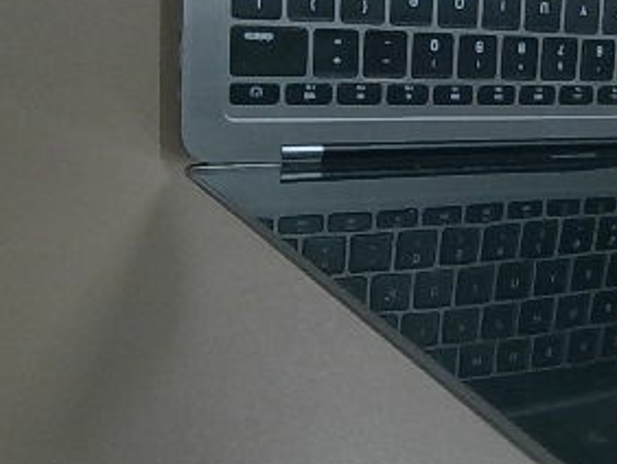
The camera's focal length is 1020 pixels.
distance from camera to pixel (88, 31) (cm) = 31.6
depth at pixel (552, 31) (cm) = 37.4
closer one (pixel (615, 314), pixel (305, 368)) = pixel (615, 314)
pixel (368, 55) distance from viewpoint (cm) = 34.5
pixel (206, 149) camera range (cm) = 33.0
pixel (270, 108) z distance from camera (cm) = 33.5
